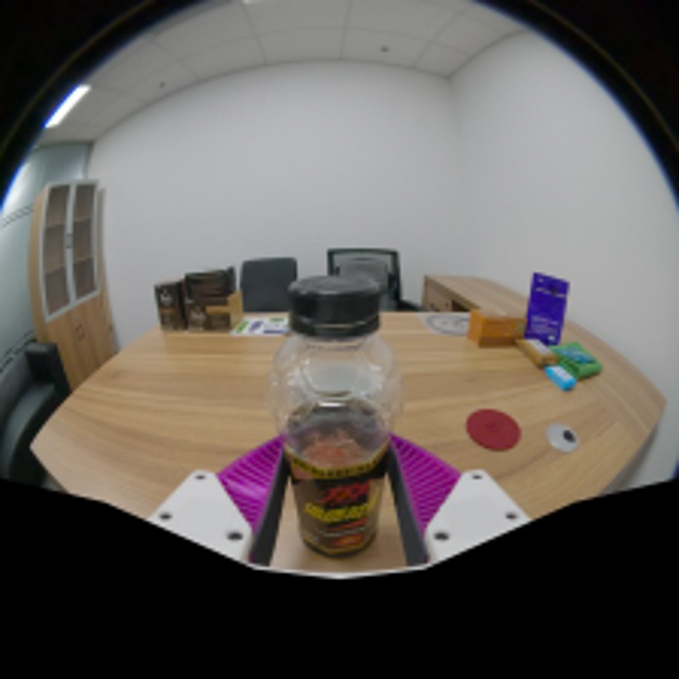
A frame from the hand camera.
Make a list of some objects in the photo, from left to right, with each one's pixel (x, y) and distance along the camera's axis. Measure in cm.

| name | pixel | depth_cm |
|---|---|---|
| dark brown box | [171, 295] | 63.9 |
| dark brown box | [201, 286] | 62.6 |
| dark brown box | [210, 313] | 65.7 |
| black office chair | [262, 283] | 158.4 |
| black office chair | [383, 265] | 140.4 |
| orange box | [486, 325] | 56.4 |
| red round coaster | [498, 431] | 31.2 |
| purple box | [547, 310] | 55.4 |
| small blue box | [556, 374] | 41.0 |

